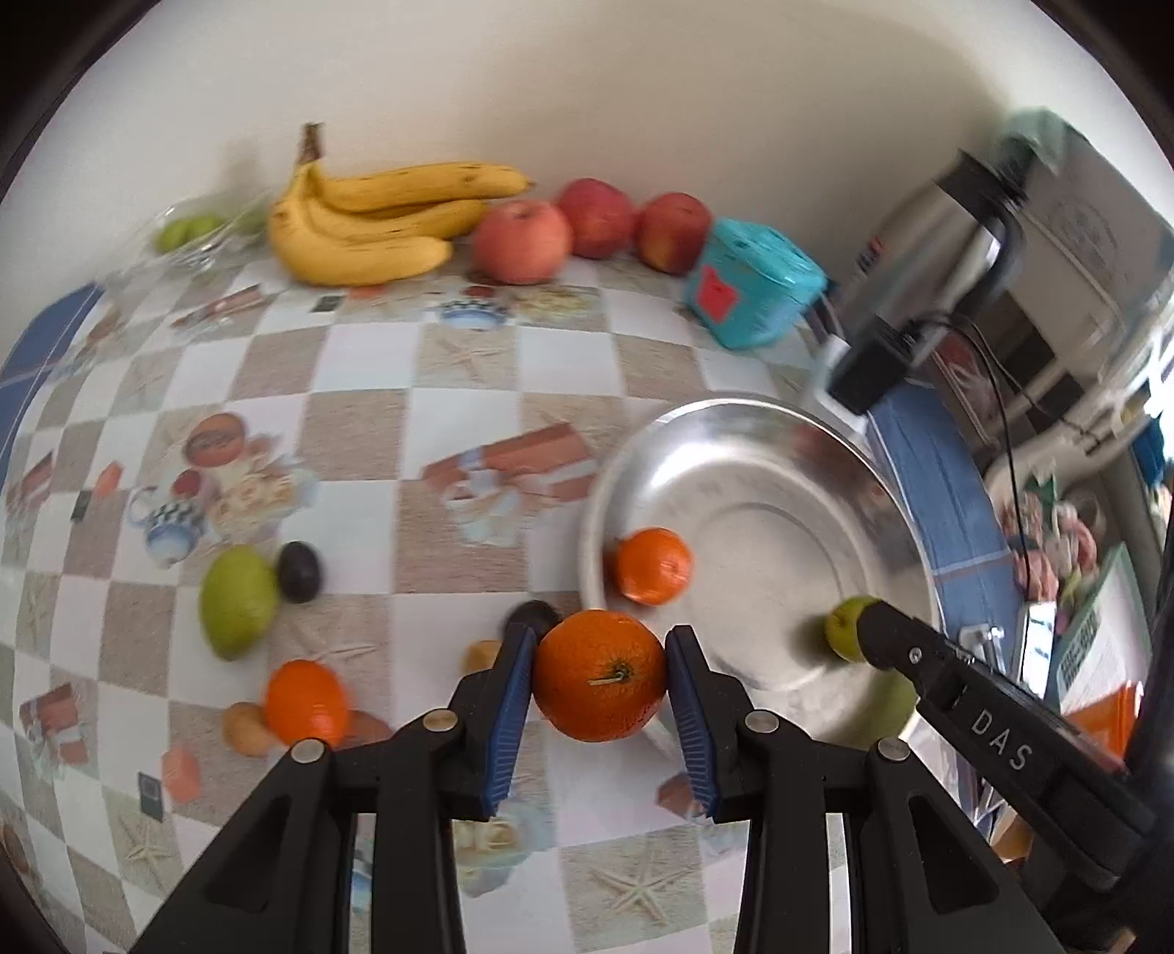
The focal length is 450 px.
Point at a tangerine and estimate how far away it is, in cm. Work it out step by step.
Location: (654, 561)
Edge pixels: (614, 566), (692, 566)
Span in the image = 692 - 614 = 78 px
Physical span ≈ 3.6 cm
Depth = focal length × physical span / span in the image = 450 × 3.6 / 78 = 20.8 cm
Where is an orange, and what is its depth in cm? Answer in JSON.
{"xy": [601, 674], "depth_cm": 10.2}
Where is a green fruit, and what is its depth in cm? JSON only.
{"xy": [238, 594], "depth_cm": 14.5}
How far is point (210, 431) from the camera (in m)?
0.201
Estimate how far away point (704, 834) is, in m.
0.173
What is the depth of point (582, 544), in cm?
19.4
